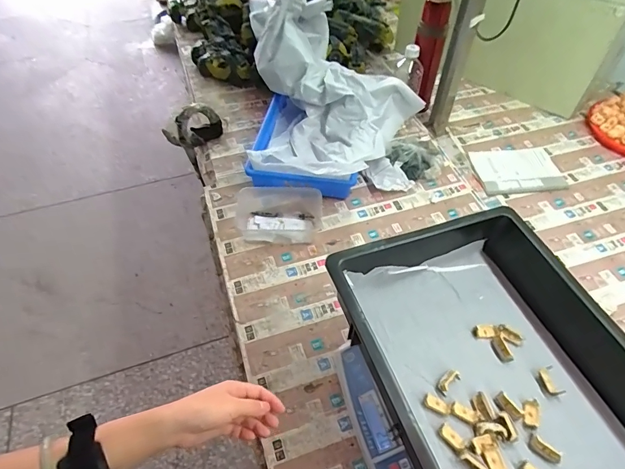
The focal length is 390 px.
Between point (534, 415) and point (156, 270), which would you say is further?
point (156, 270)

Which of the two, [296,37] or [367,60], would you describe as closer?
[296,37]

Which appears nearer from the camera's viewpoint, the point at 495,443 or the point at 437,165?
the point at 495,443

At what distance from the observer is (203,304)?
1679mm

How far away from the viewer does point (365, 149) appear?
890 millimetres

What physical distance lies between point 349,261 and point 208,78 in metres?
1.011

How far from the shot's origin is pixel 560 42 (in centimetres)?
117.9

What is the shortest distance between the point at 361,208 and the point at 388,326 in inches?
14.93

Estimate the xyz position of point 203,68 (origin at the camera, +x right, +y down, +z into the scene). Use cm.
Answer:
(-35.6, -54.1, 126.1)

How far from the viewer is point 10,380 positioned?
1507 millimetres

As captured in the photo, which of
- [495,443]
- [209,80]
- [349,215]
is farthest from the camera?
[209,80]

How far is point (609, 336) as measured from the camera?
595mm

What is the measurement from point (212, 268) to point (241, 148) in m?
0.901

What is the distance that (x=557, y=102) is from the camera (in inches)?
44.07

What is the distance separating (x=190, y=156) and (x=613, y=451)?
1024 millimetres

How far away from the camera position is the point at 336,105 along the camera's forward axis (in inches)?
36.81

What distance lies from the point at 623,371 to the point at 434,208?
0.450 meters

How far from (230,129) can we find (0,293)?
151.9 centimetres

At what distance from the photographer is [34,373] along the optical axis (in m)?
1.510

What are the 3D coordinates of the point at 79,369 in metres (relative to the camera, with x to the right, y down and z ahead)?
(-0.901, 0.523, 1.498)

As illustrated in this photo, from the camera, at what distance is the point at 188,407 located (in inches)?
15.97

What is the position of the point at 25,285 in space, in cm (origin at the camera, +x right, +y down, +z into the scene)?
(-132.3, 23.3, 178.8)

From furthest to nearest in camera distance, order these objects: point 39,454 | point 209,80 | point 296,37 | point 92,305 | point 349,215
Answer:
point 92,305 → point 209,80 → point 296,37 → point 349,215 → point 39,454
